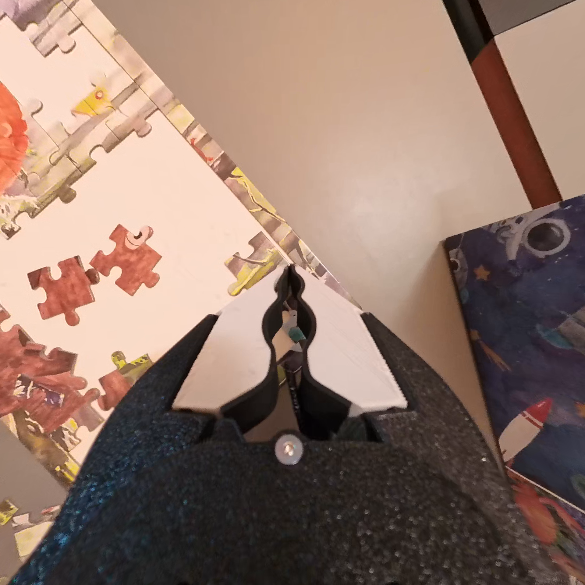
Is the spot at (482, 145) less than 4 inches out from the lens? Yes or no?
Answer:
no
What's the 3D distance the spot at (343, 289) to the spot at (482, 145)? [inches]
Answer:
Estimated: 5.1 inches.
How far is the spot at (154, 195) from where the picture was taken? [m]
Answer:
Depth: 0.155 meters.
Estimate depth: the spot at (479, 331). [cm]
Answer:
That's 14.9 centimeters.
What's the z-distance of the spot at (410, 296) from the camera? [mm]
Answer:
Estimated at 159 millimeters.
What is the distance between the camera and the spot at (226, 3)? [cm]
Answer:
It's about 15.5 centimeters away.
